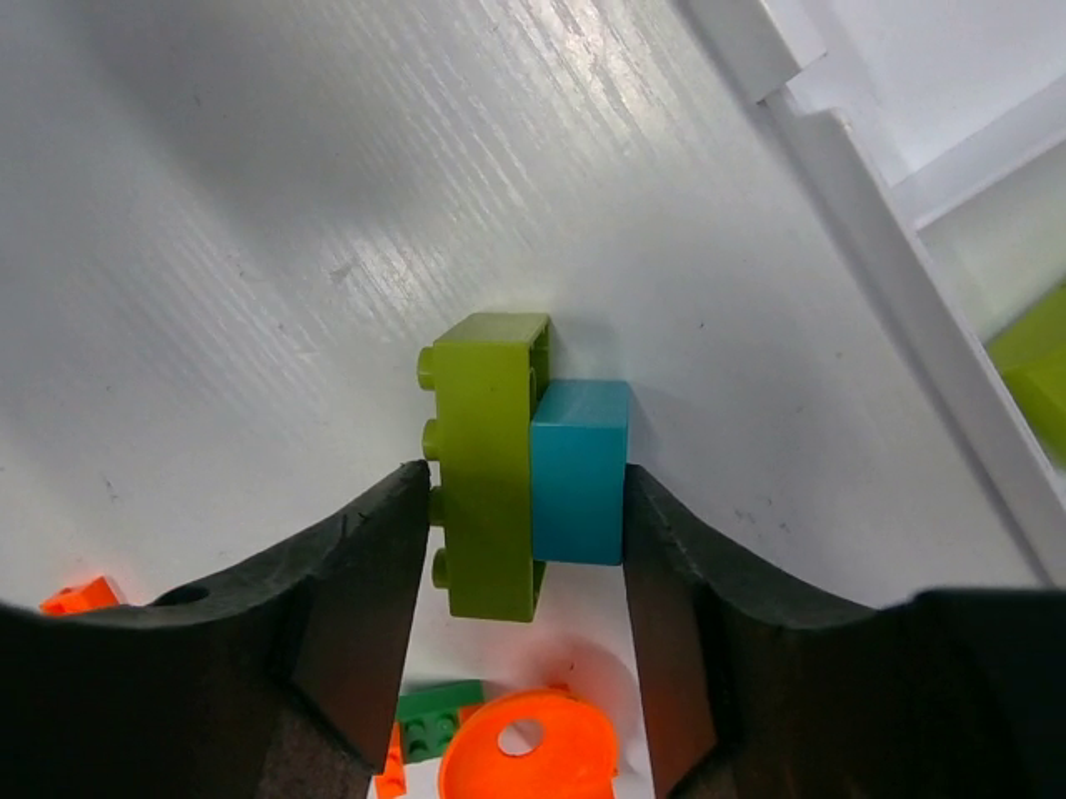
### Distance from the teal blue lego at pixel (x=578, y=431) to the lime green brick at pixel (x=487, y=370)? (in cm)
Around 2.2 cm, point to point.

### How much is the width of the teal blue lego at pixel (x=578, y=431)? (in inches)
I'd put it at 0.7 in.

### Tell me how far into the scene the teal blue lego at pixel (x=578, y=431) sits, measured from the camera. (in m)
Roughly 0.129 m.

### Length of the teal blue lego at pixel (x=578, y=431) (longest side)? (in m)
I'd say 0.042 m.

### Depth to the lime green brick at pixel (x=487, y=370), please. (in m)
0.129 m.

